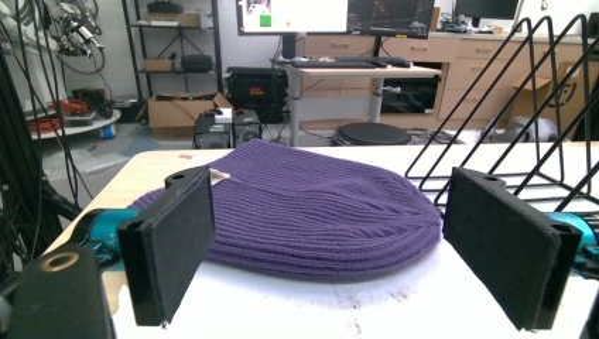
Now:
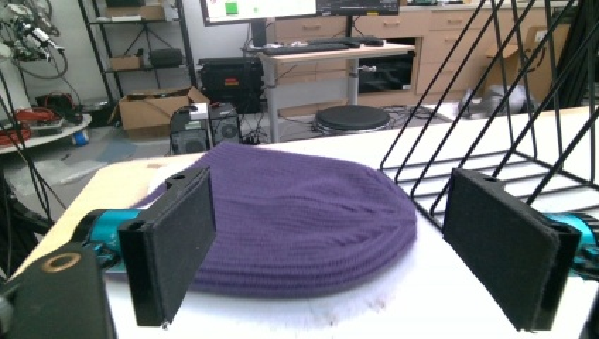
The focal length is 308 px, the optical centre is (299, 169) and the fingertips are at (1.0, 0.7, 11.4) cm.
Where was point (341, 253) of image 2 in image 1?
[368, 243]
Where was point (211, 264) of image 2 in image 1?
[244, 241]
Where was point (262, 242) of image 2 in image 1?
[292, 227]
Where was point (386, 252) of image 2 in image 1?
[411, 247]
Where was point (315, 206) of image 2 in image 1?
[343, 202]
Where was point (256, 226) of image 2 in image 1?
[286, 213]
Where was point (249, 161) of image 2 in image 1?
[279, 158]
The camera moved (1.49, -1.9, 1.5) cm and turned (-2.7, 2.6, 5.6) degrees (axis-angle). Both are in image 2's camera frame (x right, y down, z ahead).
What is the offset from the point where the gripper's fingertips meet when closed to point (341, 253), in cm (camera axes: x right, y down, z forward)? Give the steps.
Match in image 1: (368, 243)
Lens distortion: small
Without the rotation = (368, 243) rotated by (2.7, -2.6, -5.6) degrees = (359, 221)
Shift in y = 221 − 253 = -32 px
Pixels from centre = 221 − 169 = 52 px
Depth = (focal length × move down − pixels from centre × move ahead) ÷ shift = (308 × (-1.9) − 52 × 1.5) ÷ (-32) = (-585.2 − 78) ÷ (-32) = -663.2 ÷ (-32) = 20.7 cm
Right of the camera = (x − centre x) × depth ÷ focal length = (341 − 299) × 20.7 ÷ 308 = 2.8 cm
Down from the camera = (y − centre y) × depth ÷ focal length = (253 − 169) × 20.7 ÷ 308 = 5.6 cm
From the fingertips = (right, down, depth) − fingertips = (2.8, 5.6, 20.7) − (1.0, 0.7, 11.4) = (1.8, 4.9, 9.3) cm
If I closed now, would that point be between the fingertips? no
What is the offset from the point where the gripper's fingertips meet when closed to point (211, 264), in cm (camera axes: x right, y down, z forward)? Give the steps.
Match in image 1: (244, 241)
Lens distortion: small
Without the rotation = (244, 241) rotated by (2.7, -2.6, -5.6) degrees = (237, 232)
Shift in y = 232 − 264 = -32 px
Pixels from centre = 232 − 169 = 63 px
Depth = (focal length × move down − pixels from centre × move ahead) ÷ shift = (308 × (-1.9) − 63 × 1.5) ÷ (-32) = (-585.2 − 94.5) ÷ (-32) = -679.7 ÷ (-32) = 21.2 cm
Right of the camera = (x − centre x) × depth ÷ focal length = (211 − 299) × 21.2 ÷ 308 = -6.1 cm
Down from the camera = (y − centre y) × depth ÷ focal length = (264 − 169) × 21.2 ÷ 308 = 6.5 cm
From the fingertips = (right, down, depth) − fingertips = (-6.1, 6.5, 21.2) − (1.0, 0.7, 11.4) = (-7.1, 5.8, 9.8) cm
If I closed now, would that point be between the fingertips? no
